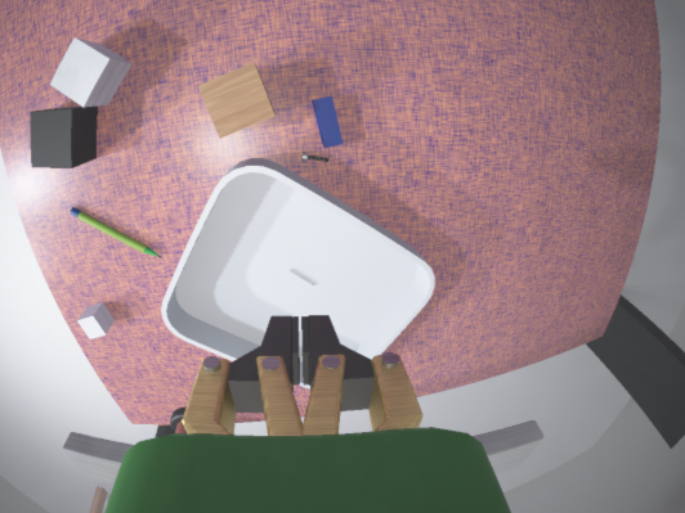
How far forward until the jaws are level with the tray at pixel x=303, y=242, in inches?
10.4 inches

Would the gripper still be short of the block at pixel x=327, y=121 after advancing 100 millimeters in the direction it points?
yes

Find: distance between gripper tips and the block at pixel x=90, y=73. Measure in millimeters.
306 millimeters

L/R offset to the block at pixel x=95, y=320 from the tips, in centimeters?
27.5 centimeters left

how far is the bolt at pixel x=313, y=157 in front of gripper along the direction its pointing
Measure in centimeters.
25.9 centimeters

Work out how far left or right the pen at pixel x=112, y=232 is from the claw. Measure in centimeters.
22.4 centimeters left

